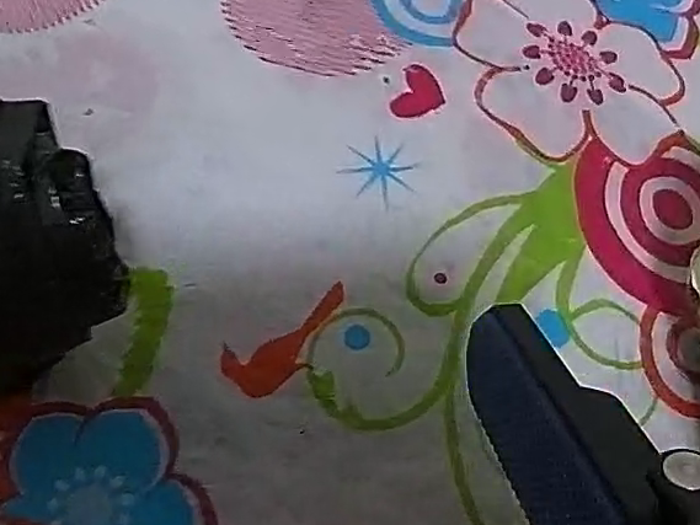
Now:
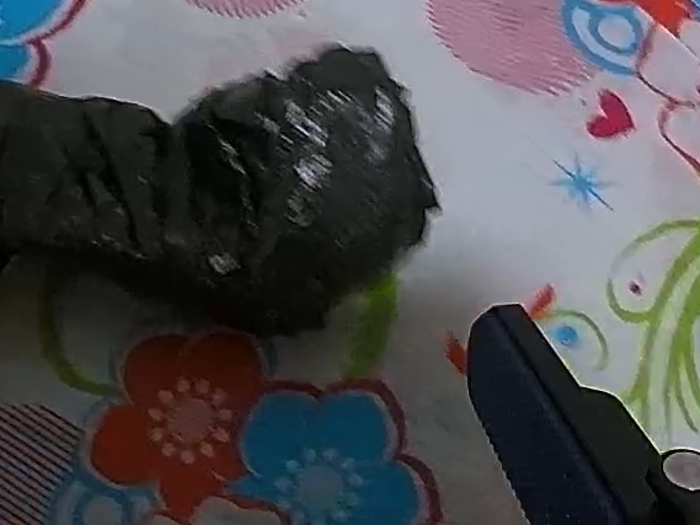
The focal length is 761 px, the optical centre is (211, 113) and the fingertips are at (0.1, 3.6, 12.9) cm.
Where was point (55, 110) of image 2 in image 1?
out of view
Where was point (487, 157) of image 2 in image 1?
[277, 152]
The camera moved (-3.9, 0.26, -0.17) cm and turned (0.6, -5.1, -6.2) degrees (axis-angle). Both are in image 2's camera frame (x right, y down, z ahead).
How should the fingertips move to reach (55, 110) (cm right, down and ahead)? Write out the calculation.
Same point in image 1: out of view, so can't triangulate
Depth by eye ≈ 15.8 cm
Right of the camera = (x − centre x) × depth / focal length = (55 − 211) × 15.8 / 761 = -3.2 cm
Down from the camera = (y − centre y) × depth / focal length = (110 − 113) × 15.8 / 761 = -0.1 cm
Offset = (right, down, depth) − fingertips = (-3.2, -0.1, 15.8) − (0.1, 3.6, 12.9) = (-3.3, -3.7, 2.9) cm
Would closing now pinch that exact spot? no
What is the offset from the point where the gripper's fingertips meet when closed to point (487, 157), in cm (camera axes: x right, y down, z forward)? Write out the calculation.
Same point in image 1: (277, 152)
Lens distortion: too large to triangulate
Depth by eye ≈ 18.1 cm
Right of the camera ≈ 6.9 cm
Down from the camera ≈ 1.1 cm
Offset = (right, down, depth) − fingertips = (6.9, 1.1, 18.1) − (0.1, 3.6, 12.9) = (6.8, -2.5, 5.2) cm
Would closing now pinch that exact spot? no
